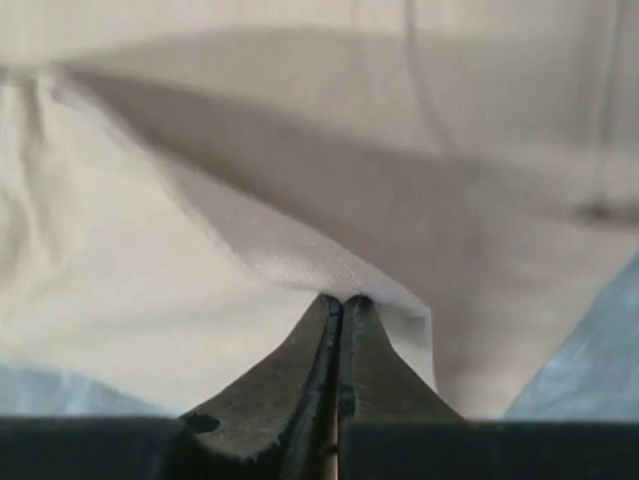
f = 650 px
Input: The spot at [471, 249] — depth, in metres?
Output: roughly 0.237 m
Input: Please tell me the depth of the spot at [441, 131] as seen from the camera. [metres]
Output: roughly 0.219 m
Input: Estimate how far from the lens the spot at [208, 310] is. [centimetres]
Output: roughly 25.6 cm
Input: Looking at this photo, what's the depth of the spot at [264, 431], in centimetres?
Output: roughly 7.2 cm
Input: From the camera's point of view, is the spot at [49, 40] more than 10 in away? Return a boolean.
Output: false
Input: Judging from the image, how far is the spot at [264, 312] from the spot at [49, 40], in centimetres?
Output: roughly 12.2 cm
